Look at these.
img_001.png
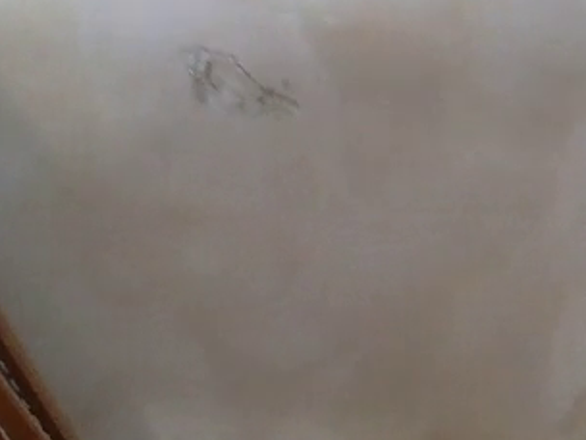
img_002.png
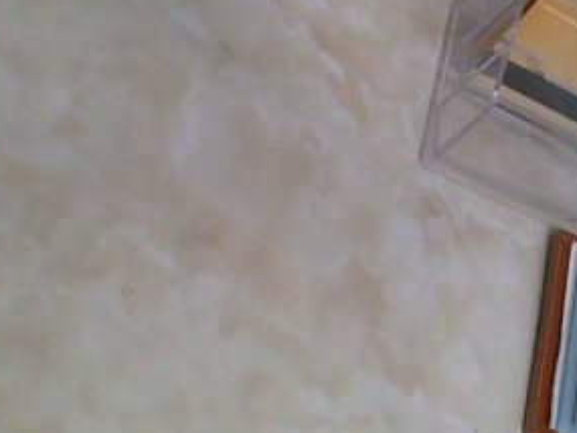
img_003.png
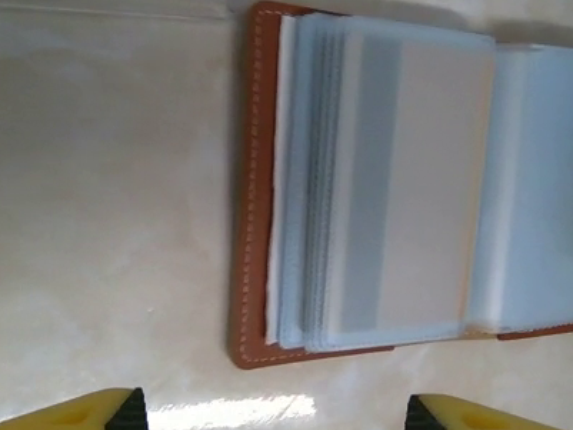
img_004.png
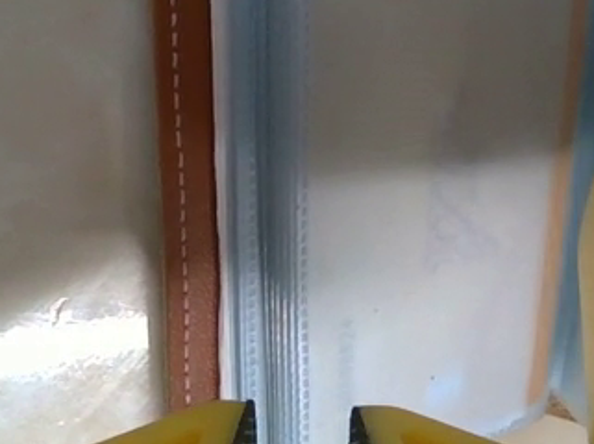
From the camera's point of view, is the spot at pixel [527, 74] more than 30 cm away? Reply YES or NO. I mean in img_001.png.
NO.

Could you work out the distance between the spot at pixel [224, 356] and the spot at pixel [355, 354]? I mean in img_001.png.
~1.9 cm

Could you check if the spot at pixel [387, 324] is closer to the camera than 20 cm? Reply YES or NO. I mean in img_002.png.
NO.

